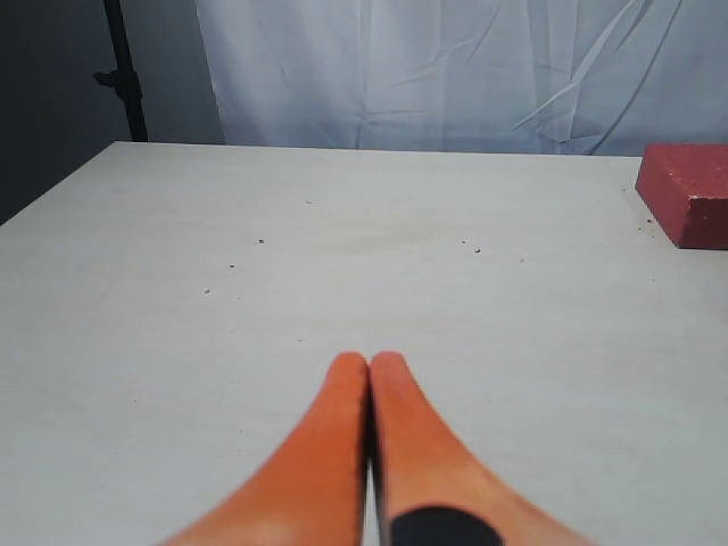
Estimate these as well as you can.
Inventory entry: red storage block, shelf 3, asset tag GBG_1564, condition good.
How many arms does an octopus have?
Eight arms
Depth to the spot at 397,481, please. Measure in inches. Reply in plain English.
Depth: 2.8 inches.
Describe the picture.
An orange gripper points over a mostly empty white table with a red block at the right edge and a wrinkled pale sheet behind it.
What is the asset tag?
The asset tag is GBG_1564.
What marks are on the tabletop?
Small dark specks
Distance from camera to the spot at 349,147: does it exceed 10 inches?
yes
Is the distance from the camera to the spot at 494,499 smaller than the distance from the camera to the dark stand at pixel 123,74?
yes
